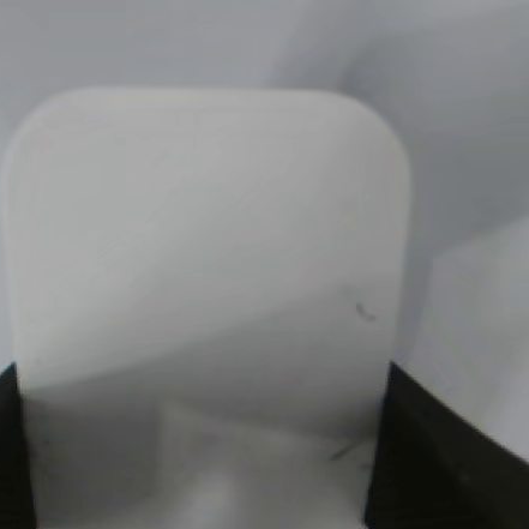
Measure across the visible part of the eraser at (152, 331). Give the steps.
True size ≈ 6.0 cm
Opposite edges: (12, 331), (394, 331)
Size in the image = 394 - 12 = 382 px
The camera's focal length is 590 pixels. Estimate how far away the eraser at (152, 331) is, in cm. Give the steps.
Distance from the camera = focal length · true size / size in the image = 590 · 6.0 / 382 = 9.3 cm
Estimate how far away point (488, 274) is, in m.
0.158
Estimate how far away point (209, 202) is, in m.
0.087
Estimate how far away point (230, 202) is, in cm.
8.7
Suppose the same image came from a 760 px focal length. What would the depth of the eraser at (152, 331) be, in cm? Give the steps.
Distance from the camera = focal length · true size / size in the image = 760 · 6.0 / 382 = 11.9 cm
